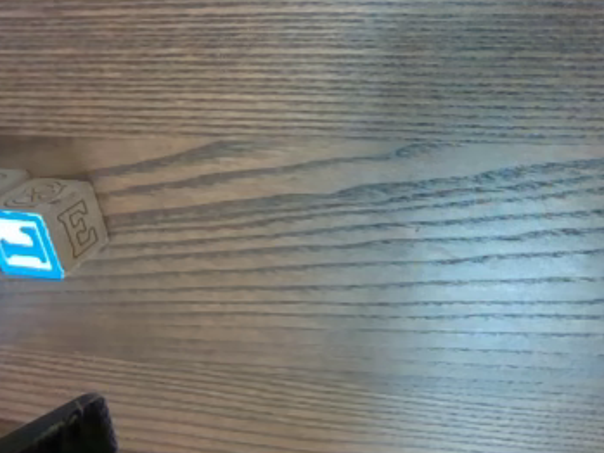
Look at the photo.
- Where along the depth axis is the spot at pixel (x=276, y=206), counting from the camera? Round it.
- 22 centimeters
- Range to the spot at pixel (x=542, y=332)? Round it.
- 21 centimeters
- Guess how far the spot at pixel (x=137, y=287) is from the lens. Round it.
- 27 centimeters
